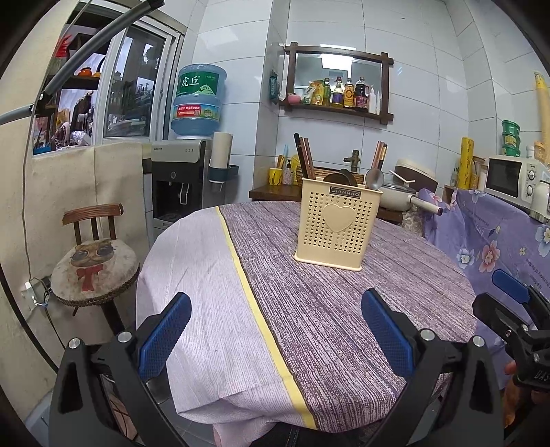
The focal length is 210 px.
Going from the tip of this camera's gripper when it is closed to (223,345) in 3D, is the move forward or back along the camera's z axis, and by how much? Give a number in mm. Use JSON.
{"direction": "forward", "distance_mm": 65}

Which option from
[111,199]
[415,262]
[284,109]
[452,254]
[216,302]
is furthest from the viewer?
[284,109]

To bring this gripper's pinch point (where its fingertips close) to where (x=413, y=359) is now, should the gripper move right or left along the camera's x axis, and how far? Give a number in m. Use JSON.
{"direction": "right", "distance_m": 0.050}

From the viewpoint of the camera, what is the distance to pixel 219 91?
0.862m

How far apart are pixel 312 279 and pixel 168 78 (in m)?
1.265

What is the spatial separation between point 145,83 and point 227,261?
1134 mm

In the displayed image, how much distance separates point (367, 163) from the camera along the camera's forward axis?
1.276m

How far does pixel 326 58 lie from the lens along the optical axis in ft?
3.566

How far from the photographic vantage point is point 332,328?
0.234m

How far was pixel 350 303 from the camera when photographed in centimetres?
28.3

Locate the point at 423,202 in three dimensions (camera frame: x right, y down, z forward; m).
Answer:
(0.672, -0.129, 0.782)

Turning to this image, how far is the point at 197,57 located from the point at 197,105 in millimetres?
539

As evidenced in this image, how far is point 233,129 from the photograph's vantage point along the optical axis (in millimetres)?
1034

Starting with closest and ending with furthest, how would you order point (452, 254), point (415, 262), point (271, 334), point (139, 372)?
point (139, 372)
point (271, 334)
point (415, 262)
point (452, 254)

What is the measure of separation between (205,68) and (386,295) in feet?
3.657

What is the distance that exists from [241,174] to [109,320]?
0.938m

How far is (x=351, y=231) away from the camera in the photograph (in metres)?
0.353

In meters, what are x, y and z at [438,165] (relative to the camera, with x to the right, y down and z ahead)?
(1.170, -0.468, 1.126)

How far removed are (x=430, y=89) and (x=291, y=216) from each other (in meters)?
1.481

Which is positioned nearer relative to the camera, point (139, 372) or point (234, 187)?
point (139, 372)

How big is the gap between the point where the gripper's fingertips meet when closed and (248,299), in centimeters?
16.2

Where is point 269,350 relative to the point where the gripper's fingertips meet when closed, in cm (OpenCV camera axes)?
(-0.7, 9.1, 6.6)

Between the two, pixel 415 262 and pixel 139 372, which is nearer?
pixel 139 372

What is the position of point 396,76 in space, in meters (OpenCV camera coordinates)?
(0.852, -1.086, 1.000)

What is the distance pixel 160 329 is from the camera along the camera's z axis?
7.2 cm

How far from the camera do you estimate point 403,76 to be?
38.76 inches

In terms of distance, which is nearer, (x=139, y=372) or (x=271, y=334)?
(x=139, y=372)
